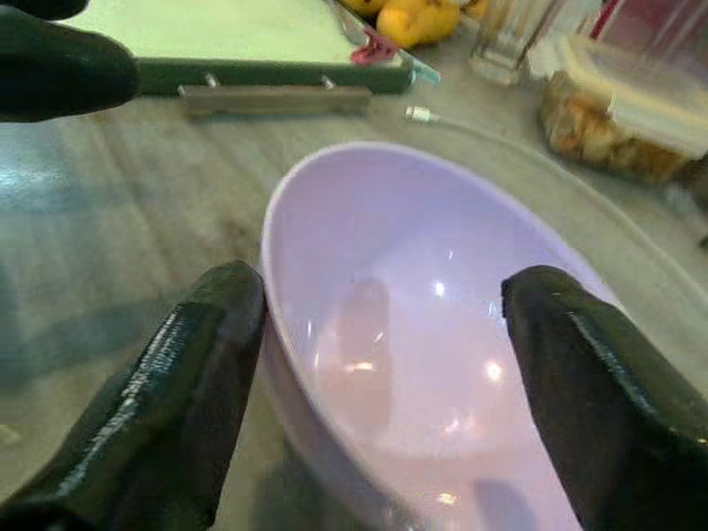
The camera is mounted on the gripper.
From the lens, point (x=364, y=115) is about 0.332 metres away.
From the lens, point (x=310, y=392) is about 0.094 metres away.
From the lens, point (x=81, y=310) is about 0.165 metres away.
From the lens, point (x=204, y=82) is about 0.289 metres away.
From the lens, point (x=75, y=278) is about 0.174 metres away.
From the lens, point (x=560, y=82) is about 0.359 metres away.
